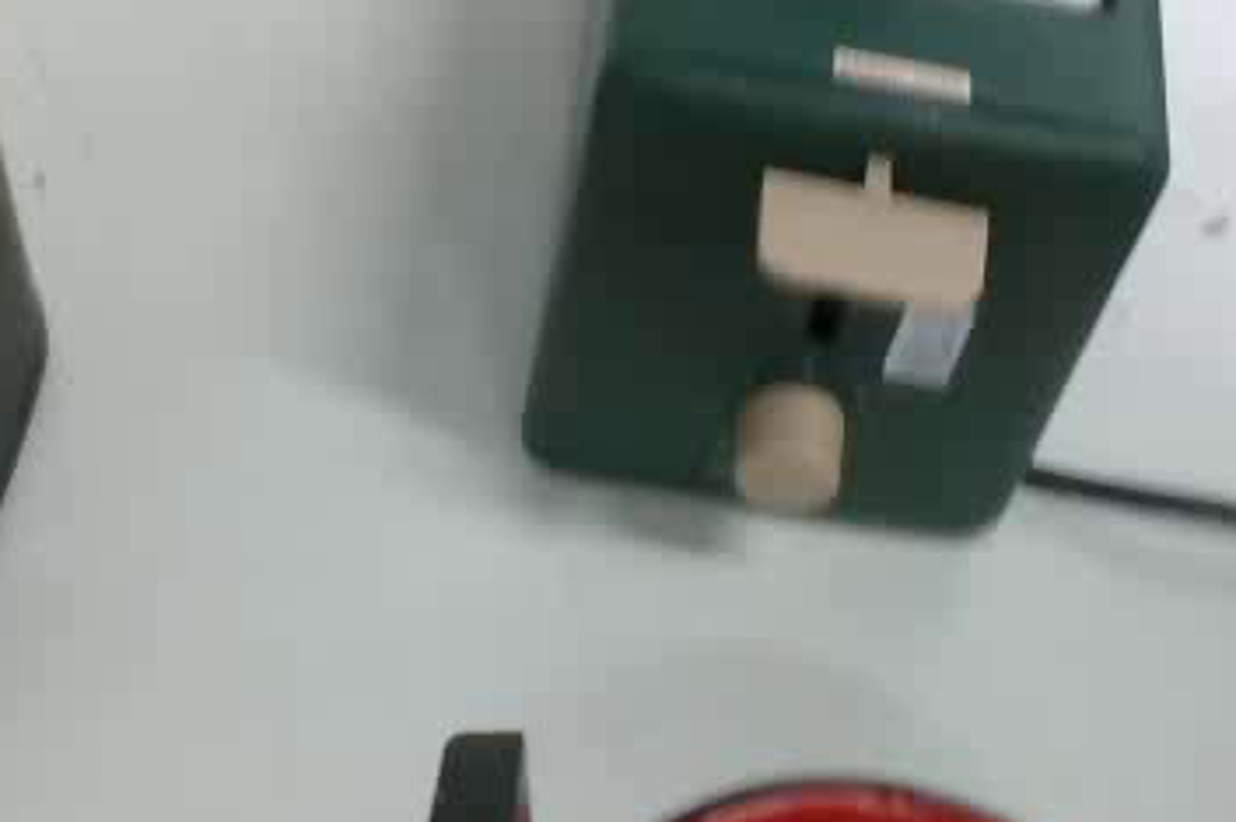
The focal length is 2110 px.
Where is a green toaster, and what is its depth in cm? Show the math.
Position in the image: (870, 173)
Edge pixels: (589, 42), (1167, 130)
Size in the image = √((1167 − 589)² + (130 − 42)²) = 585 px
Physical size ≈ 12.6 cm
Distance from the camera = focal length × physical size ÷ size in the image = 2110 × 12.6 ÷ 585 = 45.4 cm
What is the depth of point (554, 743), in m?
0.534
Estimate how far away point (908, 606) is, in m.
0.573
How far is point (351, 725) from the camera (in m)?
0.528
